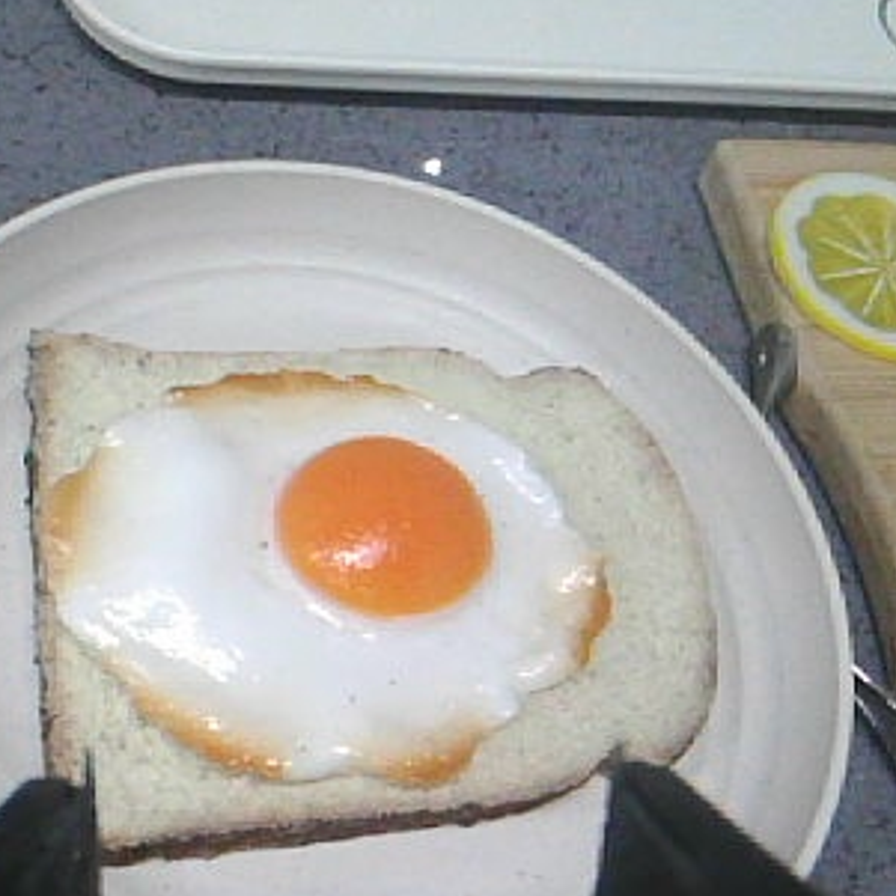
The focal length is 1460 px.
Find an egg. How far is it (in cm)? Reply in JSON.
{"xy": [322, 573], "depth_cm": 27.0}
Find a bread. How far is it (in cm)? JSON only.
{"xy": [632, 701], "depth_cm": 28.0}
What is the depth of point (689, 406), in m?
0.317
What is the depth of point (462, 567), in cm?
27.7
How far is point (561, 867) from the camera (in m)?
0.274
